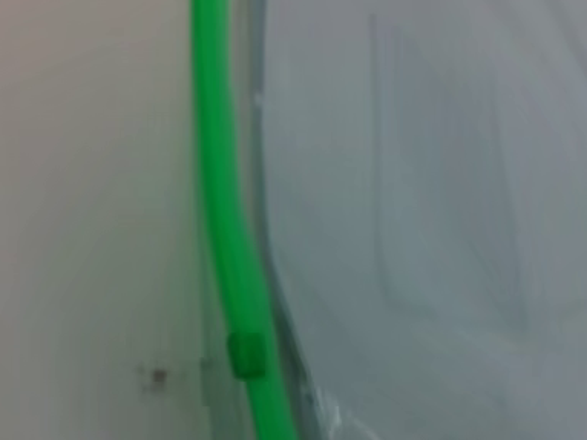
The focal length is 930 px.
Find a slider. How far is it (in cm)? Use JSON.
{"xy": [247, 353], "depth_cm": 22.0}
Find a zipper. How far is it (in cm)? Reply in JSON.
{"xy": [224, 232], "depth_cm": 22.6}
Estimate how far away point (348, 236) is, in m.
0.251
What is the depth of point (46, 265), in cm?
19.5
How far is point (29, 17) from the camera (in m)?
0.209
